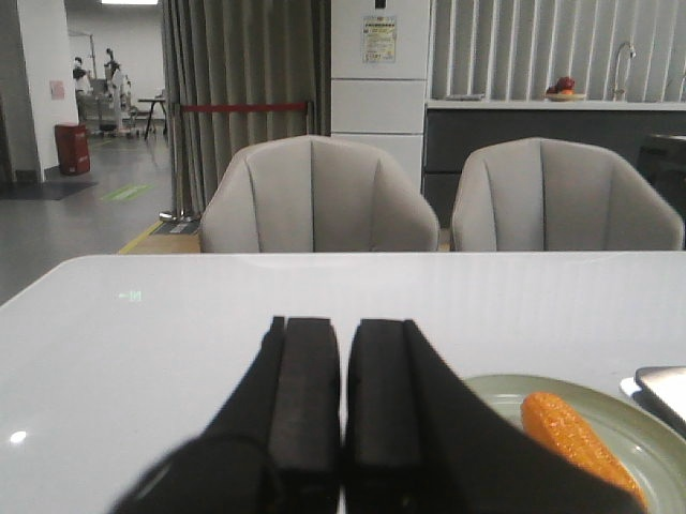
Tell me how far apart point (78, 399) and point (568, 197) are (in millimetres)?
1061

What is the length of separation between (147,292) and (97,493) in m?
0.36

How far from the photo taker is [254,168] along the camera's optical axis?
1110 mm

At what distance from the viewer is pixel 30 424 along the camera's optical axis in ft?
1.43

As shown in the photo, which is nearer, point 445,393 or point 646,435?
point 445,393

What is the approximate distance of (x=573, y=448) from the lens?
349 millimetres

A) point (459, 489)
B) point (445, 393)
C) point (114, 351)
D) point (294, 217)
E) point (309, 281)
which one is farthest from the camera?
point (294, 217)

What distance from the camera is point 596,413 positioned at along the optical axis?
1.419 ft

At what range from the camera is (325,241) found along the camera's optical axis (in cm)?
116.5

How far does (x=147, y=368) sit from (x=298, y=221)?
0.66 metres

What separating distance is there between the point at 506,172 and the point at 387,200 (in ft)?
0.95

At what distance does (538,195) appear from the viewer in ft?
3.97

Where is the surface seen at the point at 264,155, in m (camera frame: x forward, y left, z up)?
(1.125, 0.171, 0.166)

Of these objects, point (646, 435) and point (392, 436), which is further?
point (646, 435)

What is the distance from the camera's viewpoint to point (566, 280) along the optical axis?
775 millimetres

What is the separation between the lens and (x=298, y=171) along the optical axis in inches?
45.50

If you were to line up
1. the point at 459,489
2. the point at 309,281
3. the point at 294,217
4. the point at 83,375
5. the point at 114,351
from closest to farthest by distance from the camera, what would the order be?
the point at 459,489 < the point at 83,375 < the point at 114,351 < the point at 309,281 < the point at 294,217

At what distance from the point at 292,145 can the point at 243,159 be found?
11.3 cm

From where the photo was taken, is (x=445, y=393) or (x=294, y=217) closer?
(x=445, y=393)

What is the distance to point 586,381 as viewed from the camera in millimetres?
508

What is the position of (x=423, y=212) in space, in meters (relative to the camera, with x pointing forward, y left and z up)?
(1.085, -0.165, 0.043)

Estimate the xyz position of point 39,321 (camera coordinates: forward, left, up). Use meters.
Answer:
(0.615, 0.353, -0.103)

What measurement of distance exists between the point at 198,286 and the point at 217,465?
0.68m
